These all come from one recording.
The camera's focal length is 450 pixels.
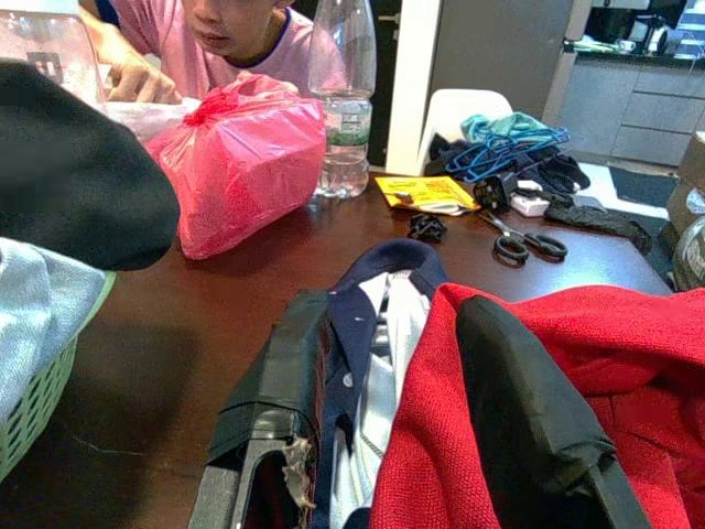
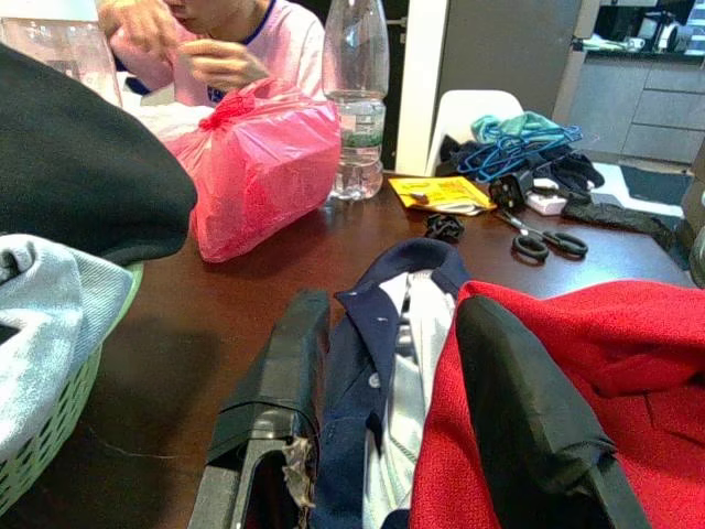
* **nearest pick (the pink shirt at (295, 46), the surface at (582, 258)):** The surface at (582, 258).
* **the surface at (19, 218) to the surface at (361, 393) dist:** 6.7 inches.
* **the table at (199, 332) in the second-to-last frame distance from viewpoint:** 12.8 inches.
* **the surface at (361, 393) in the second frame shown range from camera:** 9.5 inches.
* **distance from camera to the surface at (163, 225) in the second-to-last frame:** 8.8 inches.
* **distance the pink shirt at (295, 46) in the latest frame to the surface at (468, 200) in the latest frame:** 19.9 inches.
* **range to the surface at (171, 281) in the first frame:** 15.1 inches.
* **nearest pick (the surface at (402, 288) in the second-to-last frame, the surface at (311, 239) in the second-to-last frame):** The surface at (402, 288) in the second-to-last frame.
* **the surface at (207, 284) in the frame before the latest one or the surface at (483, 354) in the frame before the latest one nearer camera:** The surface at (483, 354) in the frame before the latest one.
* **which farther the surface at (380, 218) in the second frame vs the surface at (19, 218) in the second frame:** The surface at (380, 218) in the second frame.
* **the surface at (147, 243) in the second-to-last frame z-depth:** 8.4 inches.
